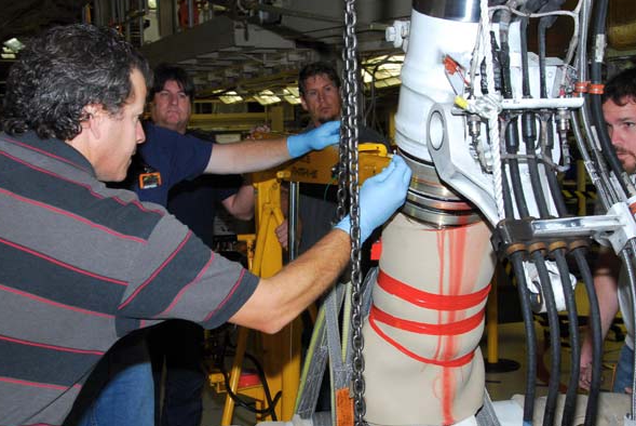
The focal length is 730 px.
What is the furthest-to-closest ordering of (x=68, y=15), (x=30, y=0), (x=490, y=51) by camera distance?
1. (x=68, y=15)
2. (x=30, y=0)
3. (x=490, y=51)

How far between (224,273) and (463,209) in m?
0.65

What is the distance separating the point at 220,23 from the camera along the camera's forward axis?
547 cm

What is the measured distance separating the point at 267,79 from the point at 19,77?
199 inches

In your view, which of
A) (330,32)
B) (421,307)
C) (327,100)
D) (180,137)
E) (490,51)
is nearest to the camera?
(490,51)

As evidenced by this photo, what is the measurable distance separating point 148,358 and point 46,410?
4.40ft

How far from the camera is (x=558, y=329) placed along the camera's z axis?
5.07ft

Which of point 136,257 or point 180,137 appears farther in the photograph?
point 180,137

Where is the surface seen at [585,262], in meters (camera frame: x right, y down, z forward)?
(0.59, 0.11, 1.59)

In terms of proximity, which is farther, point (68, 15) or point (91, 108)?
point (68, 15)

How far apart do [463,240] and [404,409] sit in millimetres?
506

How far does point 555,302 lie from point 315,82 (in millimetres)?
2650

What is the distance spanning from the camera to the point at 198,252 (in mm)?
1756

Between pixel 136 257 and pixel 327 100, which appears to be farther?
pixel 327 100

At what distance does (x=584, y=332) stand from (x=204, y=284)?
11.8 ft

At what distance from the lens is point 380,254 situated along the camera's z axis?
2.11 metres

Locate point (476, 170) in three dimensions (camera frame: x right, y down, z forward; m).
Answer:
(0.37, -0.10, 1.72)

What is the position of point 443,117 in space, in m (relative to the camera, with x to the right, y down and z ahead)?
(0.29, -0.22, 1.70)

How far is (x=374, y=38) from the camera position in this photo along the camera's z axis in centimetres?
476

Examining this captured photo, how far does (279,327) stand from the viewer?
1919 mm

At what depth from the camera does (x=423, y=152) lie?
1.89 m

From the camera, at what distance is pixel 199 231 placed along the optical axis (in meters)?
3.92

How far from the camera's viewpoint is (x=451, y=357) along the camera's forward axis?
2035 mm
